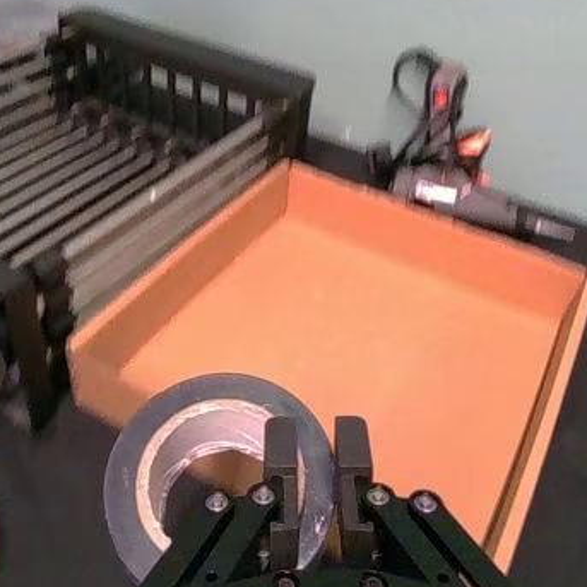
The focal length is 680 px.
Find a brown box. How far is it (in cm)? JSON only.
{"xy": [408, 319], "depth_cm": 38.5}
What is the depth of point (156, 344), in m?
0.355
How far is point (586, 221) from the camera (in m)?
0.482
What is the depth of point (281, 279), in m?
0.404
